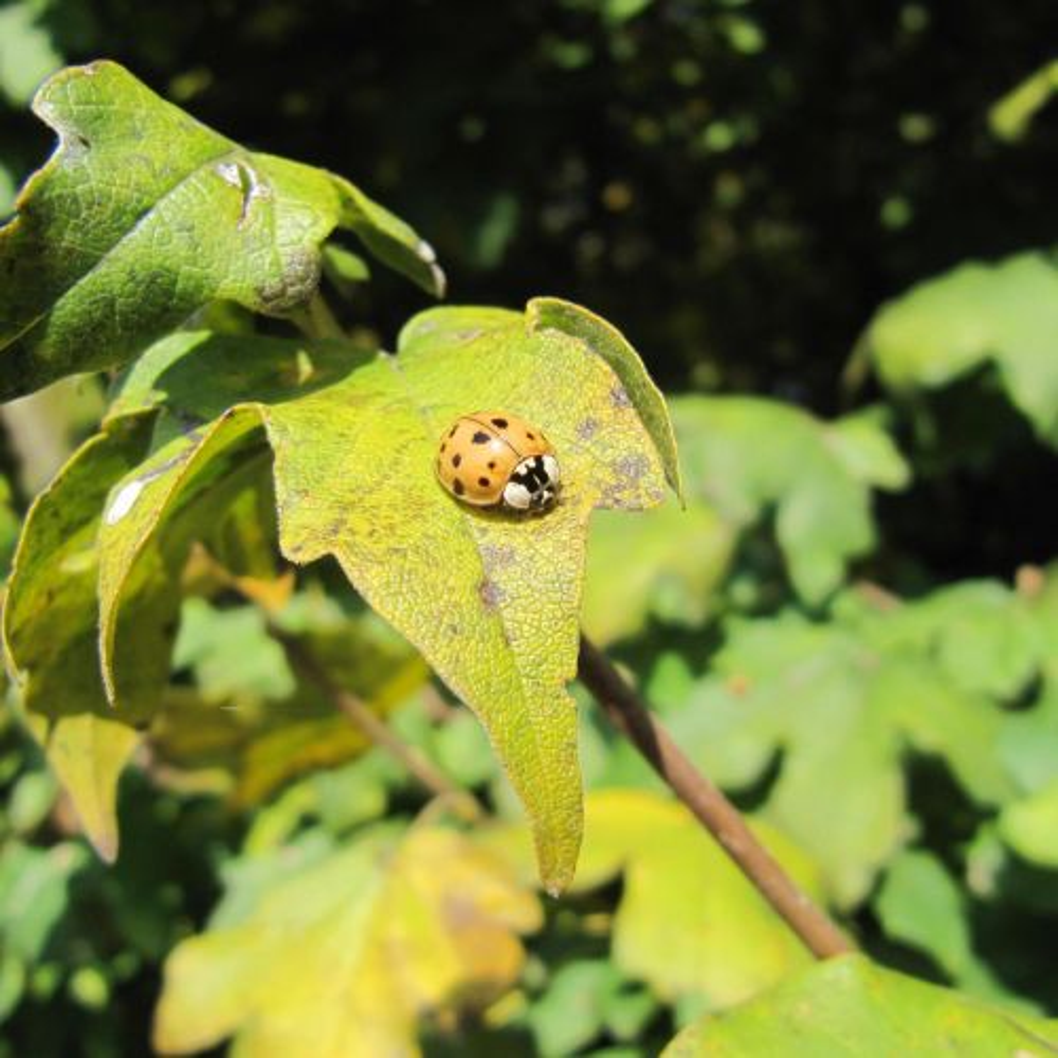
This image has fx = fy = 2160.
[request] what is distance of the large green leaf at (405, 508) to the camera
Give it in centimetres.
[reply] 10.5 cm.
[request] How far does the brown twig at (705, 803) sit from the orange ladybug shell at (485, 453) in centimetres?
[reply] 2.7 cm.
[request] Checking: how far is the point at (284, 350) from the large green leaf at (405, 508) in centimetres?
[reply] 1.7 cm.
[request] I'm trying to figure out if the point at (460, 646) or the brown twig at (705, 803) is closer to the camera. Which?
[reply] The point at (460, 646).
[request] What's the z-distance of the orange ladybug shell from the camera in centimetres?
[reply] 10.7 cm.
